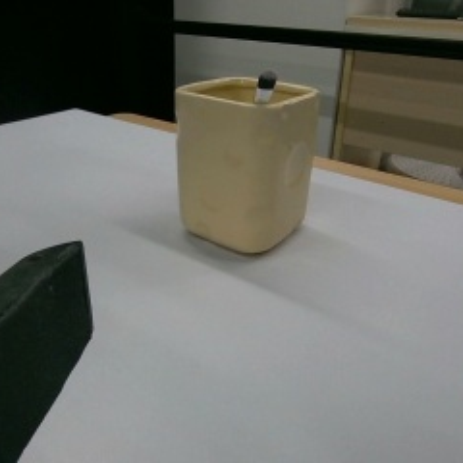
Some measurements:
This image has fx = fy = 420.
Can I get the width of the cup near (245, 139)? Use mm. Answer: About 96 mm
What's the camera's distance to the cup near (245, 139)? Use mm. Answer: About 258 mm
